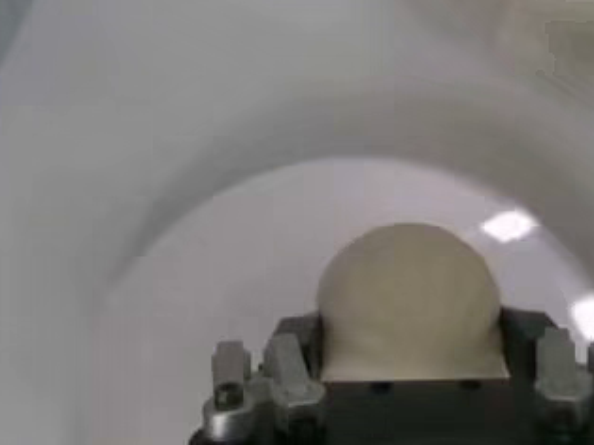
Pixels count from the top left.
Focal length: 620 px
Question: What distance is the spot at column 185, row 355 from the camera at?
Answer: 36.2 cm.

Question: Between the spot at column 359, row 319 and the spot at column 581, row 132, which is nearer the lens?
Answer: The spot at column 359, row 319 is in front.

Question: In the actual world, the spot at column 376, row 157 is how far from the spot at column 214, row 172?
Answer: 9.7 cm

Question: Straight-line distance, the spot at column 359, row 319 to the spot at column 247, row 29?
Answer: About 22.4 cm apart.

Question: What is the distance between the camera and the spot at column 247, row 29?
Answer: Roughly 37.4 cm.

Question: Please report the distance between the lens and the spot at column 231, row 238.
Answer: About 35.2 cm.

